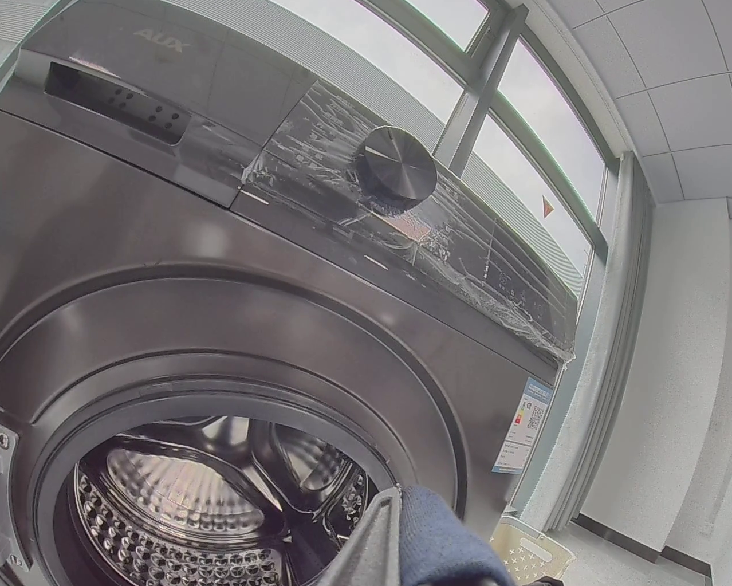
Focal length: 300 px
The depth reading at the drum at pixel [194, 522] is 378 mm.
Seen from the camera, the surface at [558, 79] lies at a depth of 1574 mm.
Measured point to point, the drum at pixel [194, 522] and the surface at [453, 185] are 612 mm apart.
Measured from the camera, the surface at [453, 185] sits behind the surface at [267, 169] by 65 mm.
